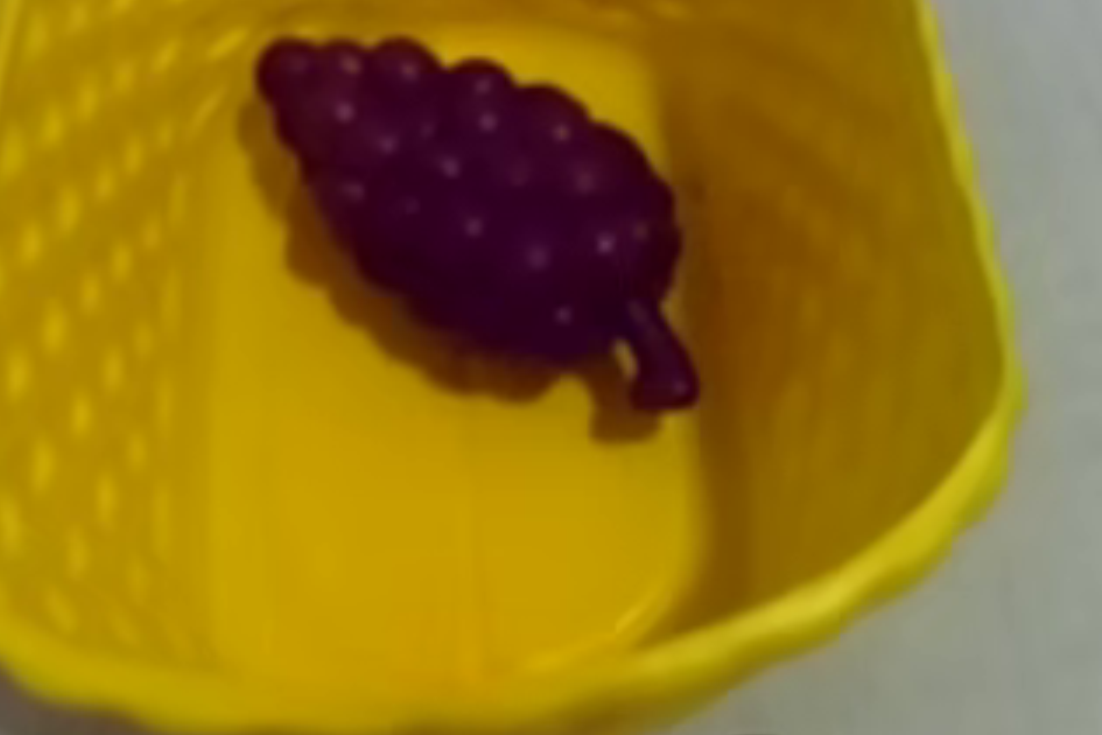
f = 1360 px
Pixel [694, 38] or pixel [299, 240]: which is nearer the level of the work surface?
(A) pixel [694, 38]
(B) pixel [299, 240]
(B) pixel [299, 240]
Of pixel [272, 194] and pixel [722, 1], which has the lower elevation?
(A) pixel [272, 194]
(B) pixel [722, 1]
(A) pixel [272, 194]
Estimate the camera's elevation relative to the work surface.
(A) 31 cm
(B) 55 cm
(A) 31 cm
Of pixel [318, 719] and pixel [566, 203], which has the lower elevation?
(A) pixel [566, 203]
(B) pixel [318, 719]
(A) pixel [566, 203]
